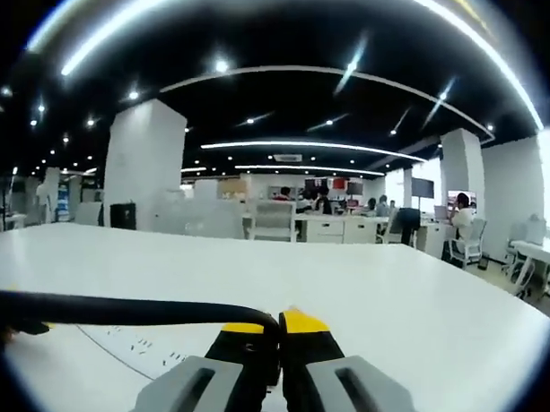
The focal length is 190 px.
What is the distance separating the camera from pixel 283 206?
196.6cm

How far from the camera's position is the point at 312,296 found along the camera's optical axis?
11.16 inches

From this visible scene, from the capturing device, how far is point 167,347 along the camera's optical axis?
0.429 ft

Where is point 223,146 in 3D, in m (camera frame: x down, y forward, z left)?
(-1.566, 4.667, 1.320)

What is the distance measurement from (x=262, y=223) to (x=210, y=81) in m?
2.634

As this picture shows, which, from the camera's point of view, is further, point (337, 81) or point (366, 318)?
point (337, 81)

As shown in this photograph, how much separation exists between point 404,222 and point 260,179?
4.036 meters

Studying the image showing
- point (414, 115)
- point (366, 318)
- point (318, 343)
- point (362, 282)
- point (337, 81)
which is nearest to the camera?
point (318, 343)

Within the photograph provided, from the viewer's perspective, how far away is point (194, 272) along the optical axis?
1.174ft

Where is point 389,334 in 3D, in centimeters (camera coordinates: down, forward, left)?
(15.3, 16.0, -14.1)

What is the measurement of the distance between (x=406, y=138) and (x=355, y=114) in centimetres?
181.5

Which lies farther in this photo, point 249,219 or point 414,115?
point 414,115

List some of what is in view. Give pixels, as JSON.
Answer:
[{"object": "black data cable", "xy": [127, 308]}]

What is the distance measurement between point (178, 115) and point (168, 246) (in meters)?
3.150

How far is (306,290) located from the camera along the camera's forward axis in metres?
0.306

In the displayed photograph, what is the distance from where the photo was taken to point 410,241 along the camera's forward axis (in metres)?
1.764

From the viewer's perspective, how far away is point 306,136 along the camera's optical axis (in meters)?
4.834

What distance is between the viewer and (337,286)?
319mm
